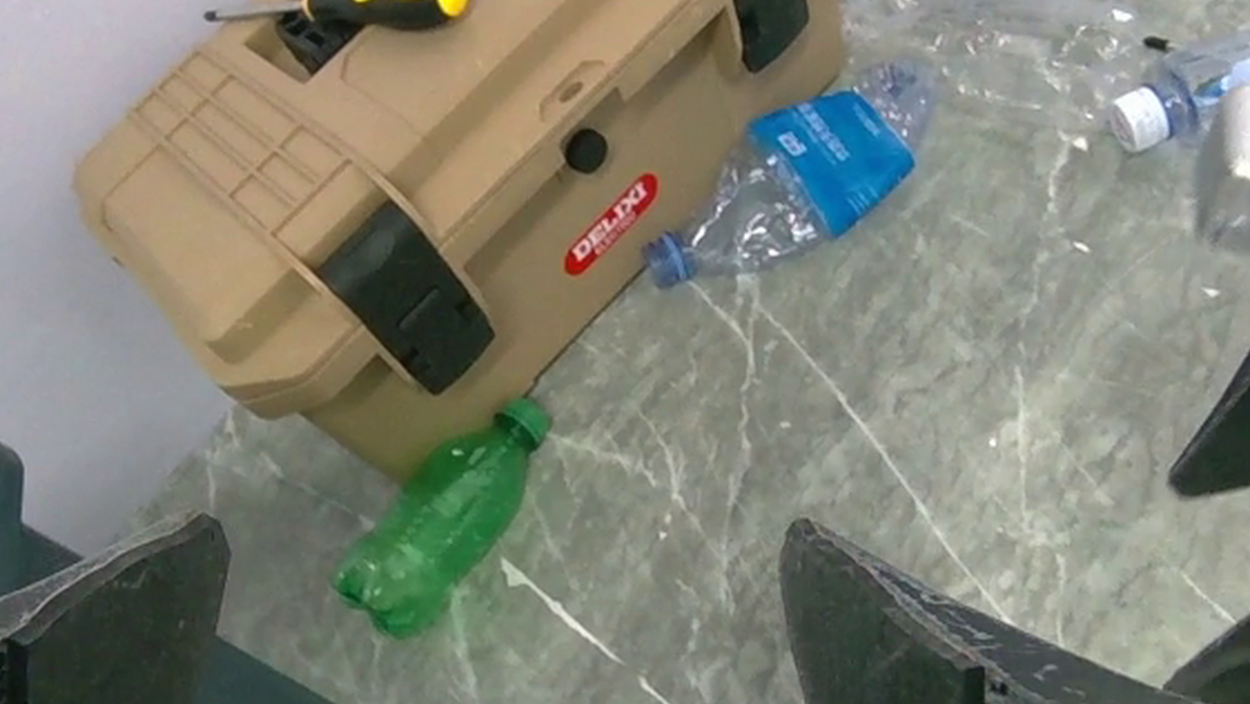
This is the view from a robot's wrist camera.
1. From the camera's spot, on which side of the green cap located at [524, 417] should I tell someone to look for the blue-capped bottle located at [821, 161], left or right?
right
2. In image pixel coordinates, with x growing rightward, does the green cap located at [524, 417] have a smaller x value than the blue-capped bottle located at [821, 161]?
yes
